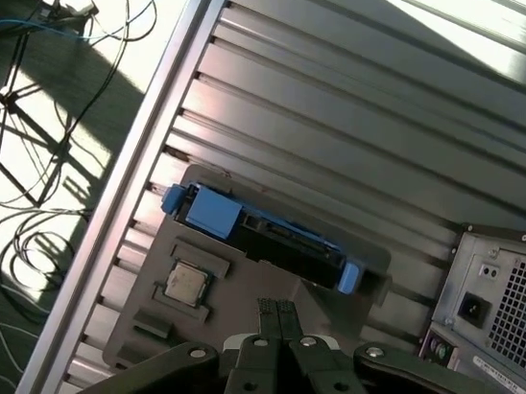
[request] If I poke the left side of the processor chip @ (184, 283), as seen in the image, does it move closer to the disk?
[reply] yes
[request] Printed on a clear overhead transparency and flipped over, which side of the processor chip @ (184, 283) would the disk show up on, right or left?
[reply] left
